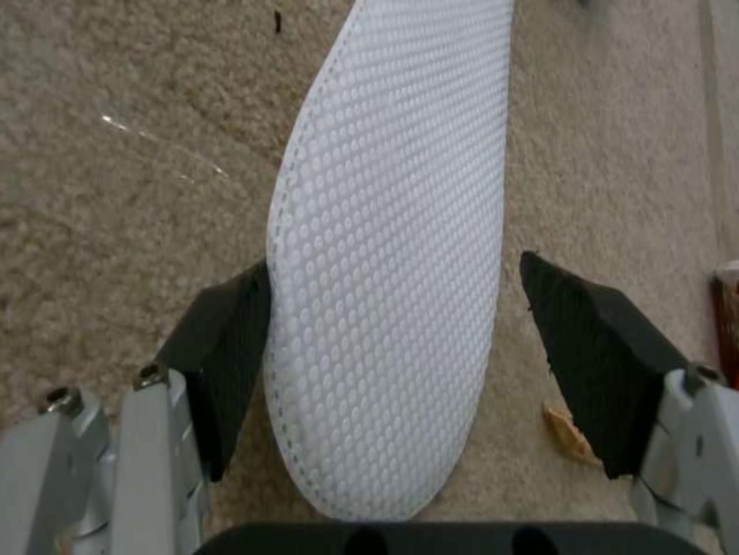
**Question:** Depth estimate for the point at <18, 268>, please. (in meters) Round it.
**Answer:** 0.09

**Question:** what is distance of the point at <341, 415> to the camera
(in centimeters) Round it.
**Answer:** 13

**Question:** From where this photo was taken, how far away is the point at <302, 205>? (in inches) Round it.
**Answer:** 5

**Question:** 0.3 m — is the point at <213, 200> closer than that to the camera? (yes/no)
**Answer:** yes

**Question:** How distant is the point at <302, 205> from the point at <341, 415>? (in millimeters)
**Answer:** 56

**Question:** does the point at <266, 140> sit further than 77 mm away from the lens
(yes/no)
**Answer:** yes

